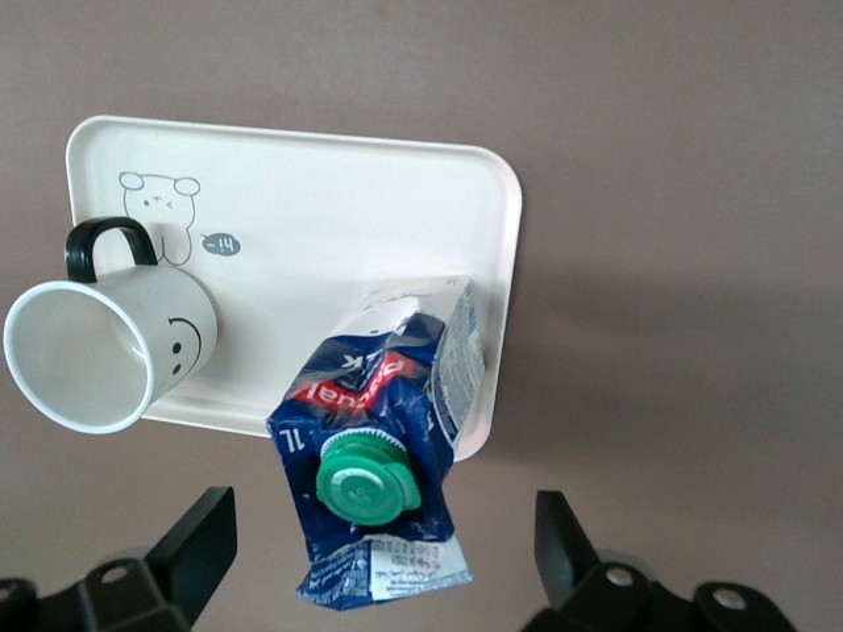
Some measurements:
Prompt: For the green cap, is its width over 10 millimetres? Write 1 for yes and 0 for no.
Response: 1

Prompt: Find which of the black handle and the green cap lies farther from the camera.
Response: The black handle.

Prompt: Quick one: depth of the cup?
Response: 358 millimetres.

